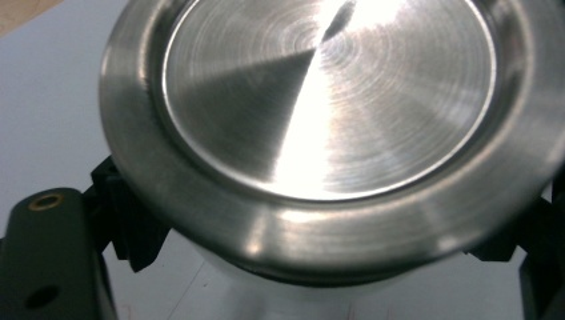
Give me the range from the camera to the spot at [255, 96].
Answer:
0.072 m.
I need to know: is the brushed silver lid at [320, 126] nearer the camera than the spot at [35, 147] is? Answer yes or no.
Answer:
Yes.
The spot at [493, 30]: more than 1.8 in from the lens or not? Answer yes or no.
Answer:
Yes.
